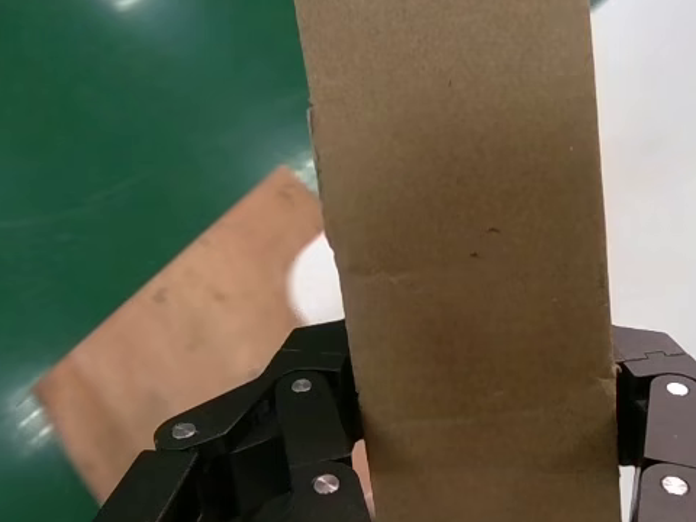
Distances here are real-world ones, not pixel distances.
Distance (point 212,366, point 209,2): 13 inches.
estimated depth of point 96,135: 25 inches.
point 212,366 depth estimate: 23 inches.
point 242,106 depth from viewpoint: 24 inches.
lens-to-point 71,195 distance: 25 inches.
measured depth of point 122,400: 24 inches.
